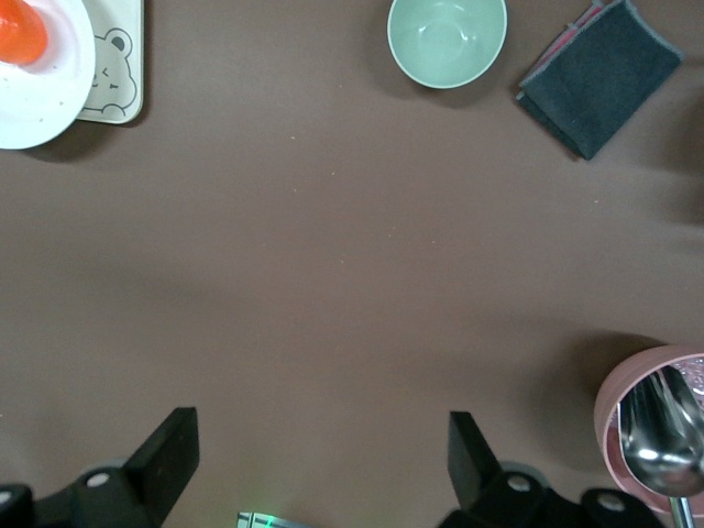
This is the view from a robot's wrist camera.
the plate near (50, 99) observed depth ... 53.8 centimetres.
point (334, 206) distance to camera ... 53.4 centimetres.
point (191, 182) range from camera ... 54.4 centimetres.
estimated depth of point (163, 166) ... 54.3 centimetres.
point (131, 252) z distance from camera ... 57.1 centimetres.
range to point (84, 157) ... 55.0 centimetres.
